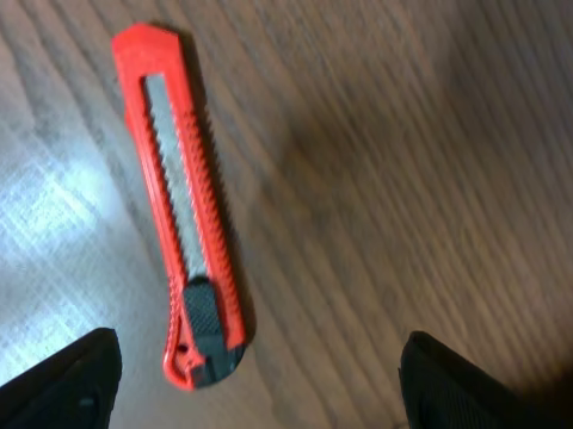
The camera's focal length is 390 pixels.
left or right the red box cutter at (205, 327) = left
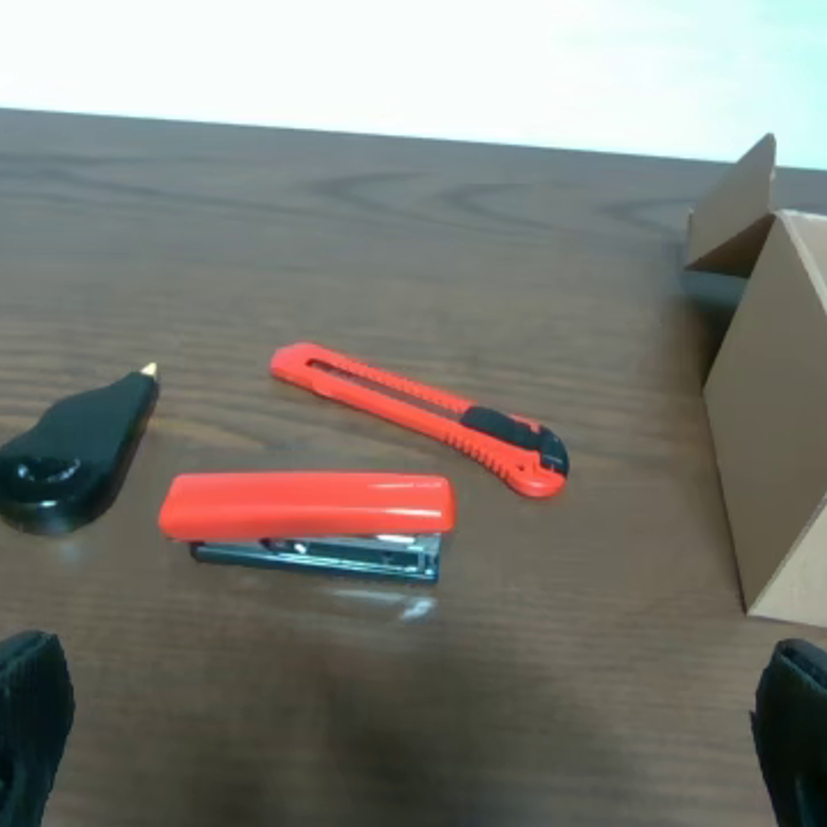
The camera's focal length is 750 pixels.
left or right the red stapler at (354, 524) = left
